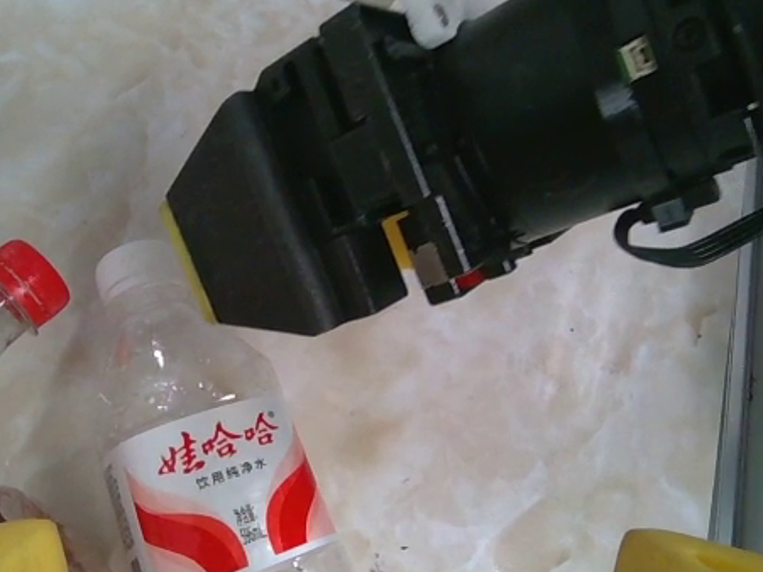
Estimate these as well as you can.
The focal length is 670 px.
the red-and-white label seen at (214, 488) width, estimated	2.3 in
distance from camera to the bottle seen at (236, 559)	7.2 in
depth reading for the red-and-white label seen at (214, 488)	7.4 in
